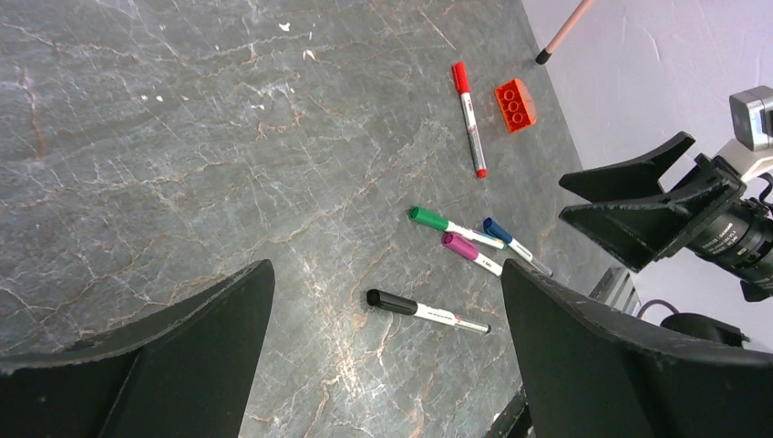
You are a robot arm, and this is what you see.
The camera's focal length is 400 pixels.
How far should the blue cap at (x=495, y=230) move left/right, up/down and forward/back, in the camera's frame, to reach where the magenta marker at (x=458, y=244) is?
Answer: 4.9 centimeters left, 1.1 centimeters down and 5.9 centimeters back
If you had to move the green-tipped marker at (x=419, y=214) by hand to line it up with the gripper, which sideways direction in the image would you move it?
Answer: Left
With a reach of 50 centimeters from the fingertips, would the gripper be unable to touch the red marker at (x=459, y=75) without moving the arm? (Y/N)
Answer: N
Direction in the image for moving the green-tipped marker at (x=419, y=214) to the red marker at (x=459, y=75)? Answer up or down.
Answer: Up
If the gripper were moved 30 centimeters forward, would its fingertips stop short of the green-tipped marker at (x=419, y=214)? (Y/N)
Answer: N
